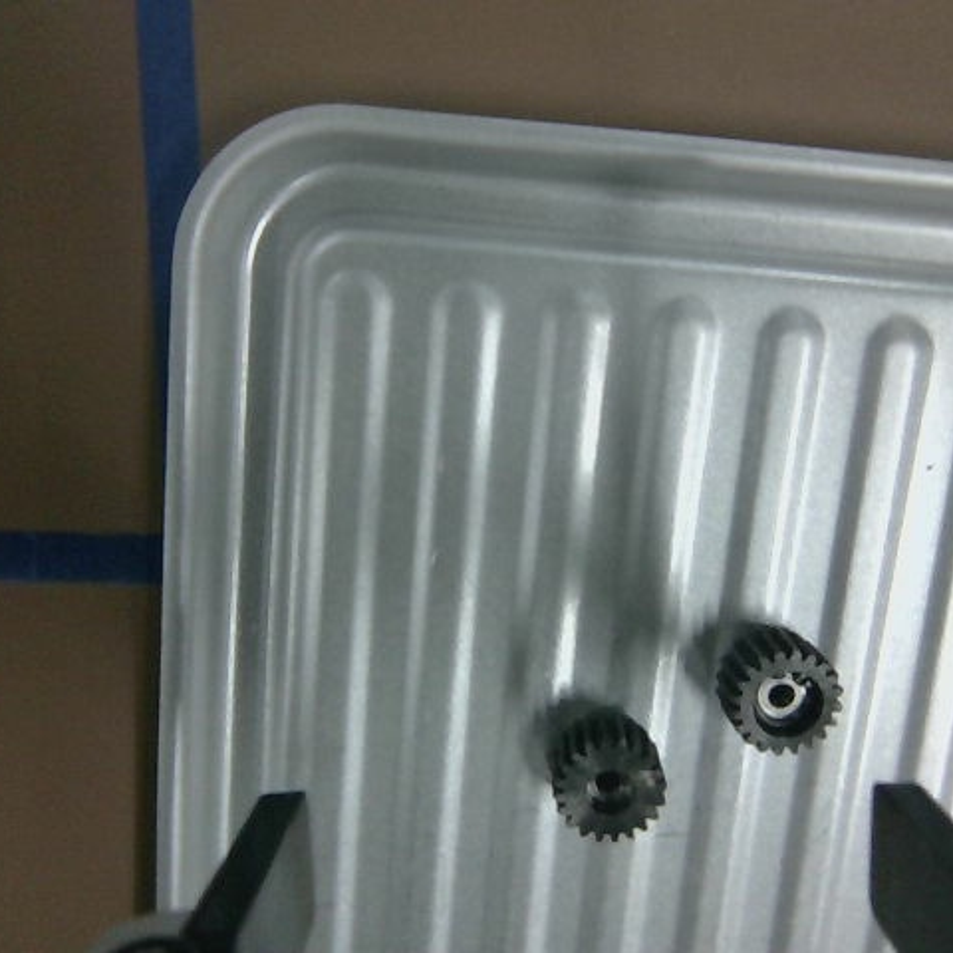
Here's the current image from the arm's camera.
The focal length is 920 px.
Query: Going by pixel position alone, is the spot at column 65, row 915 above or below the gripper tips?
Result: In the picture, the spot at column 65, row 915 is below the gripper tips.
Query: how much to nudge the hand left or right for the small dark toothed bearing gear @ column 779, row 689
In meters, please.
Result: Maybe 0.038 m right.
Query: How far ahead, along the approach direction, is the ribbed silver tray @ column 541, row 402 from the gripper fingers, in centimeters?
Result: About 1.8 cm.
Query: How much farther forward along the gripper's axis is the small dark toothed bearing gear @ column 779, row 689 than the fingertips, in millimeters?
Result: About 17 mm, forward only.
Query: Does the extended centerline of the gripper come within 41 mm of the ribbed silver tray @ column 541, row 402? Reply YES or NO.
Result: NO
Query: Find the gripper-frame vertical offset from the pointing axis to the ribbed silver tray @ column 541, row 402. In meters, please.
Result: Move 0.070 m up.
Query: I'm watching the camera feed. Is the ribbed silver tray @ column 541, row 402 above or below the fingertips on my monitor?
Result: In the camera image, the ribbed silver tray @ column 541, row 402 is above the fingertips.
